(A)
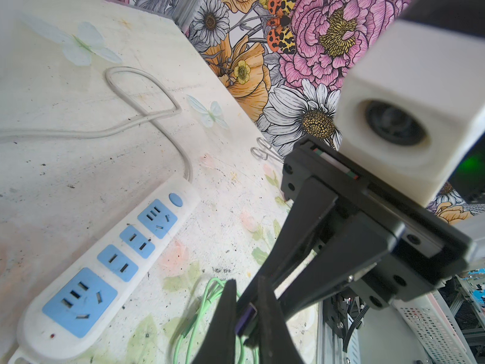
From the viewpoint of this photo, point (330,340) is 38 centimetres away.
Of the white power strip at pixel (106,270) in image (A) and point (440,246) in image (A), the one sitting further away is the white power strip at pixel (106,270) in image (A).
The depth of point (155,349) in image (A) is 20 centimetres.
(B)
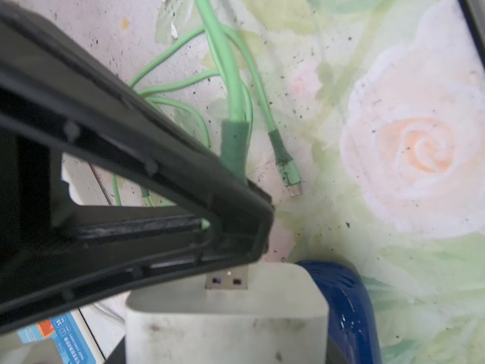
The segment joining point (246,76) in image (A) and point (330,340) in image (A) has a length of 67 centimetres.
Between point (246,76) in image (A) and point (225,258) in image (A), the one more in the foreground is point (225,258) in image (A).
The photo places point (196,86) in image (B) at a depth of 18 centimetres.
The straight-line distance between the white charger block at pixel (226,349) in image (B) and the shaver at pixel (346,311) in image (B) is 10 centimetres.
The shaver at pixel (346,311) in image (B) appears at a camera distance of 14 centimetres.
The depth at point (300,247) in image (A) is 12 centimetres.
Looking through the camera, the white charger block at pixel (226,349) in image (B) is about 6 centimetres away.
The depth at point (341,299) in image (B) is 14 centimetres.
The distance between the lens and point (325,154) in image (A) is 13 centimetres.
